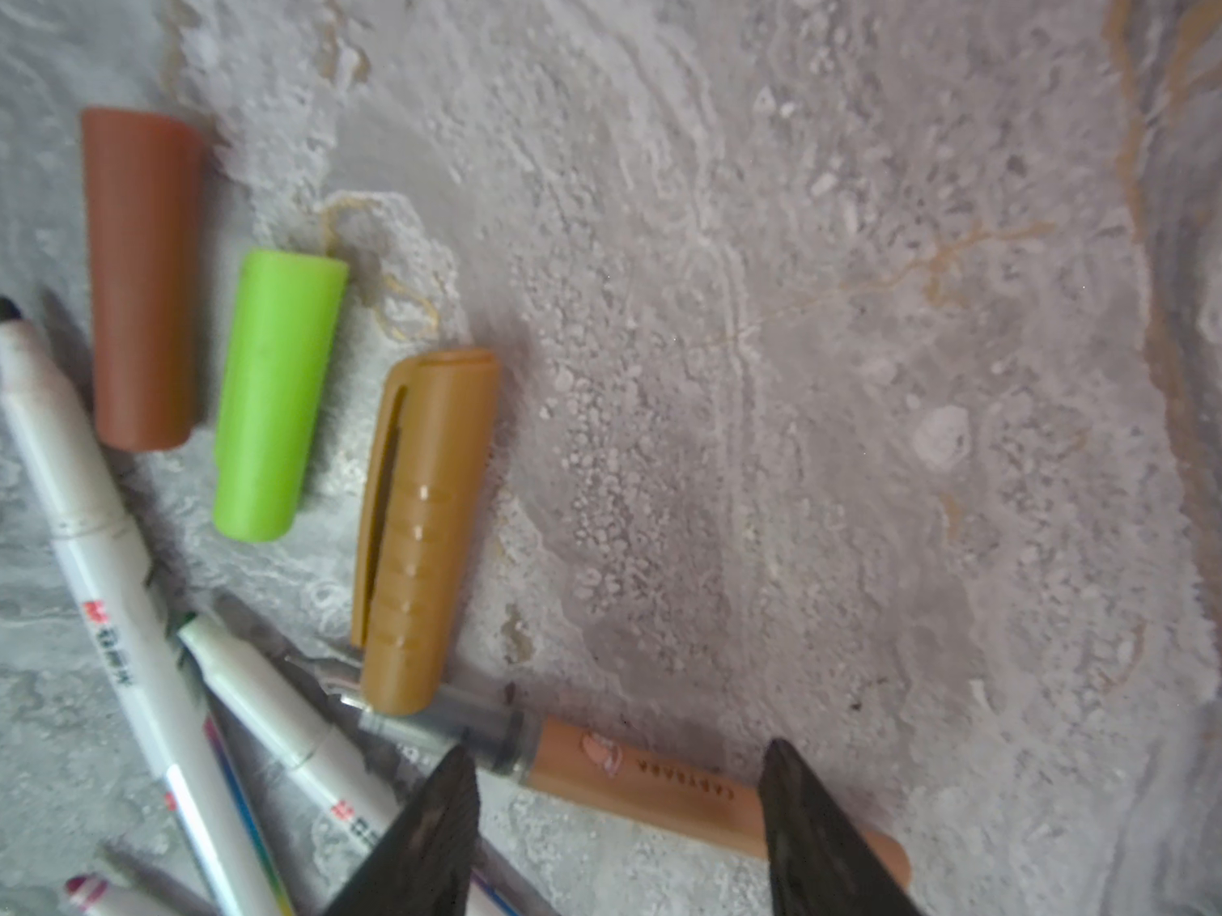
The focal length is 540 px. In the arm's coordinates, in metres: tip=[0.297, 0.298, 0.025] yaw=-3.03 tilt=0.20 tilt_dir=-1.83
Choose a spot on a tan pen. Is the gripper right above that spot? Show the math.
Tan pen: at (561, 759)
Where the gripper would land: (611, 720)
Offset right in the image: about -0.009 m
Offset up in the image: about -0.002 m
Image right, in the arm's axes = (cos(yaw), sin(yaw)) = (cos(-3.03), sin(-3.03)) = (-0.994, -0.111)
Image up, in the arm's axes = (-sin(yaw), cos(yaw)) = (0.111, -0.994)
Move = offset right * image right + offset up * image up = -0.009 * (-0.994, -0.111) + (-0.002) * (0.111, -0.994) = (0.009, 0.003) m
New position = tip + move = (0.297, 0.298) + (0.009, 0.003) = (0.306, 0.301) m
Distance to move = sqrt(0.009^2 + 0.003^2) = 0.009 m
Lined up (within 0.02 m)? 0.009 < 0.02, so yes
